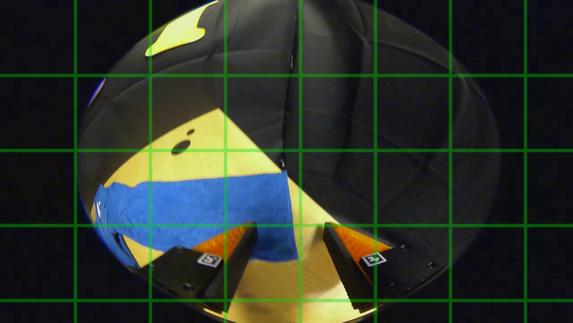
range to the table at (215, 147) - 0.25 m.
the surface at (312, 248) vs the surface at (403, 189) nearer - The surface at (312, 248).
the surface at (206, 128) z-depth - 0.30 m.
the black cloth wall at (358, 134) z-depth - 0.43 m.
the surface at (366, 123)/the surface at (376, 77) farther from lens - The surface at (366, 123).
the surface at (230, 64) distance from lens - 0.28 m.
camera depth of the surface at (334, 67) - 0.33 m.
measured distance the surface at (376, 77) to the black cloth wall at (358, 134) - 0.23 m.
